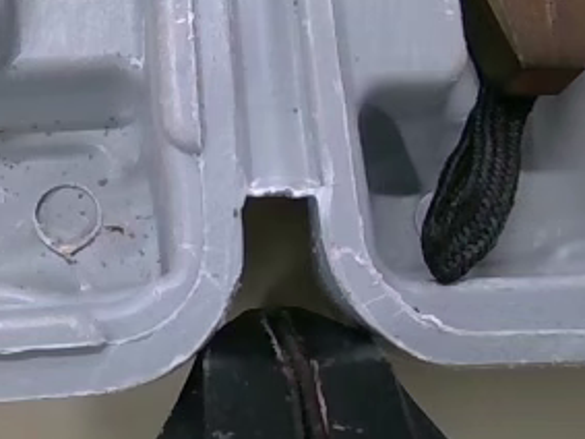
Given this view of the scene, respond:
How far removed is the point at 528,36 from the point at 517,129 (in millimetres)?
12

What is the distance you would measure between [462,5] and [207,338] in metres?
0.053

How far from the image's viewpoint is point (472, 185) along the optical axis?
100mm

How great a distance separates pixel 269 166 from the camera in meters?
0.083

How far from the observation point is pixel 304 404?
71mm

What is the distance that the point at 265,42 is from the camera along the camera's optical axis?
3.43 inches

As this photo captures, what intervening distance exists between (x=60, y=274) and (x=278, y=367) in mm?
38

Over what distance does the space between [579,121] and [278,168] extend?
5.3 cm

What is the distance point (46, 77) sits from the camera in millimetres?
96

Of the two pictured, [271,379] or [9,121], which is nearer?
[271,379]

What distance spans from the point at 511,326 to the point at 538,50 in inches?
1.26

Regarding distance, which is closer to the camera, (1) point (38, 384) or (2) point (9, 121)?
(1) point (38, 384)

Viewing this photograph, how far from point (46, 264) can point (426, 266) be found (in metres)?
0.047

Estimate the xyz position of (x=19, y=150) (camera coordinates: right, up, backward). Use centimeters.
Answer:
(-3.6, 0.9, -10.3)

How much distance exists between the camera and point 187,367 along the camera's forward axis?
0.303 ft

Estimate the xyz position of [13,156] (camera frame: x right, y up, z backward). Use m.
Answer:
(-0.036, 0.008, -0.103)

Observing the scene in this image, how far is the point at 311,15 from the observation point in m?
0.094

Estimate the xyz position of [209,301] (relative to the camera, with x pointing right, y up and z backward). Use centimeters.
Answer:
(-0.8, -0.8, -8.0)

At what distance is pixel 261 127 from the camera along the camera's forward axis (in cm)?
8.4

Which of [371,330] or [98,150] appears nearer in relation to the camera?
[371,330]

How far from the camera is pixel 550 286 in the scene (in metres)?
0.091
